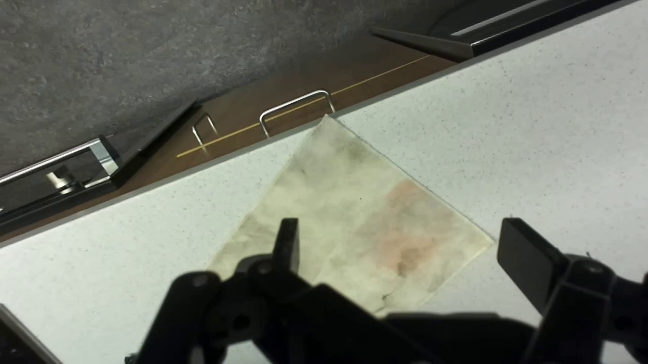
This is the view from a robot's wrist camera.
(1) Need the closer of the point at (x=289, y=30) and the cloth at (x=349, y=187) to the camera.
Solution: The cloth at (x=349, y=187) is the nearer one.
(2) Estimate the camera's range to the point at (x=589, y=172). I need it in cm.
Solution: About 46.5 cm from the camera.
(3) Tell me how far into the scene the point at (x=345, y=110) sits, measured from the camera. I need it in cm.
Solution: Approximately 43.0 cm.
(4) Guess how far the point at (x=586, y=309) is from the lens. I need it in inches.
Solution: The point at (x=586, y=309) sits about 3.5 in away.
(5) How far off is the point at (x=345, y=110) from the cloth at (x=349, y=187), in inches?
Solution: Straight line: 3.7 in.
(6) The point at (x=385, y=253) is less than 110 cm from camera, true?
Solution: yep
